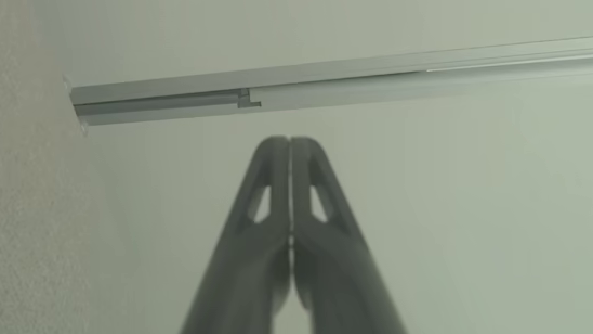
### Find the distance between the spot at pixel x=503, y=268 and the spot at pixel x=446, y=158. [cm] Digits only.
27.7

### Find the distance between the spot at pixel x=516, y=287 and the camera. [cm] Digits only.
100.6

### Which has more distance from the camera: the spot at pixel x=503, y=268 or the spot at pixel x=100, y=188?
spot at pixel x=503, y=268

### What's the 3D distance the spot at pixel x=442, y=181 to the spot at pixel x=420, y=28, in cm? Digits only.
26.9

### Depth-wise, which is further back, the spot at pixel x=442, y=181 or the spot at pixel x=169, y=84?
spot at pixel x=442, y=181

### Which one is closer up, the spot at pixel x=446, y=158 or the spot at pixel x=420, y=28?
spot at pixel x=420, y=28

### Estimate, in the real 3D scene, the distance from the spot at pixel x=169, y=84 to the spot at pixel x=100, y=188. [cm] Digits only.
30.7

